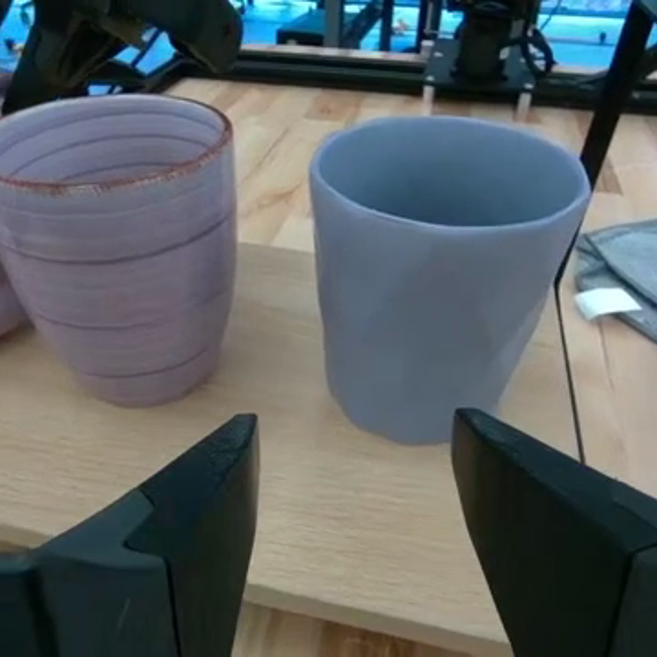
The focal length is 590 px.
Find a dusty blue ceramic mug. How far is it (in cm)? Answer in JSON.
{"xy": [451, 194], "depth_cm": 23.3}
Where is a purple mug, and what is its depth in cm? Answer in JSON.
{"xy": [115, 307], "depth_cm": 20.3}
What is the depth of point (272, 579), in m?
0.19
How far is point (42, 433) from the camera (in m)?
0.24
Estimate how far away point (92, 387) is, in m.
0.24
